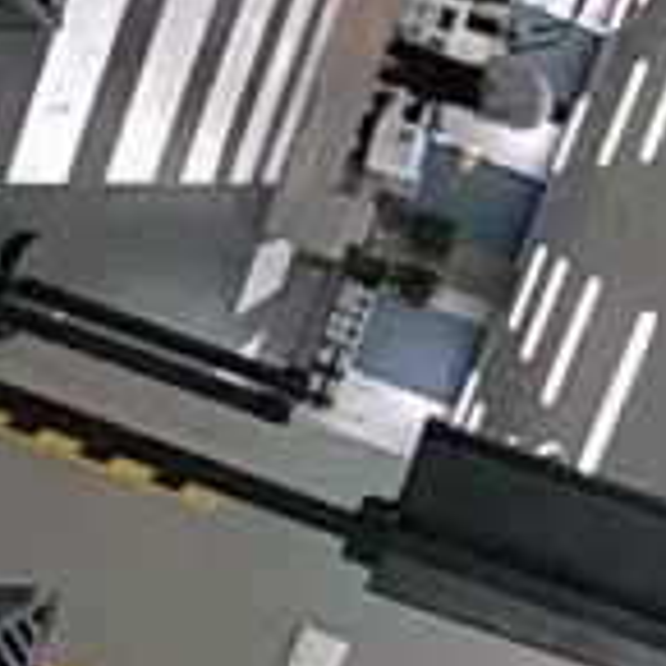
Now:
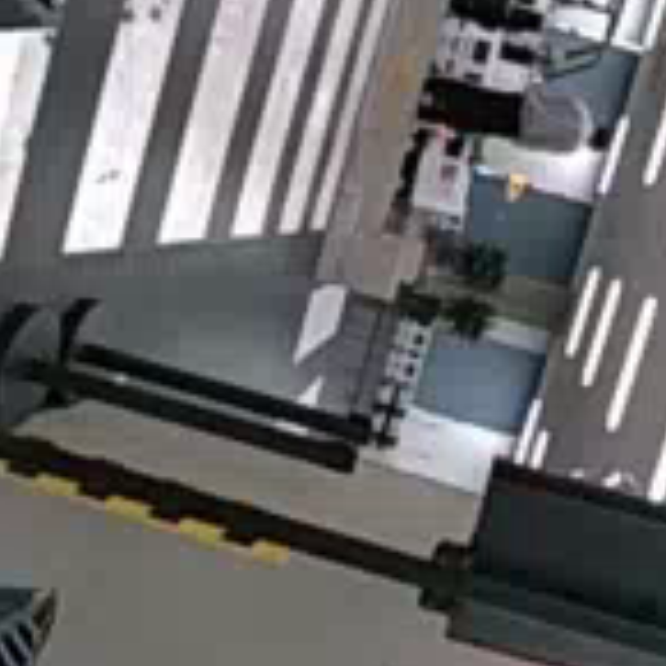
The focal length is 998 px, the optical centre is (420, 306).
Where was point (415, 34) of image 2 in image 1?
out of view
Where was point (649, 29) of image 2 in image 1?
[616, 12]
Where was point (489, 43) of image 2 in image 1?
[455, 11]
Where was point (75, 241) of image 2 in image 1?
[20, 172]
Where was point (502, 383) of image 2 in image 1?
[442, 352]
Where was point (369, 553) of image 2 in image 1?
[298, 503]
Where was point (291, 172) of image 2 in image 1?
[247, 123]
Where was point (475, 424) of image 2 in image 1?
[412, 391]
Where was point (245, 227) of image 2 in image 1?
[195, 174]
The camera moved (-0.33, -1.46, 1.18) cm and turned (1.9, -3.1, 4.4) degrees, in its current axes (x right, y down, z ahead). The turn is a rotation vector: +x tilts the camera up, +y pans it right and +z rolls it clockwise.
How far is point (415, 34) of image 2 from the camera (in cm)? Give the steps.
In image 1: out of view, so can't triangulate
Depth by eye ≈ 634.3 cm
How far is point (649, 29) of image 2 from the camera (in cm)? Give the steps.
In image 1: (616, 12)
Lens distortion: small
With the camera's turn undone = (616, 12) rotated by (-1.9, 3.1, -4.4) degrees = (648, 28)
Parallax in x = 648 - 649 = -1 px, too small to triangulate
Depth by eye ≈ 1052.0 cm
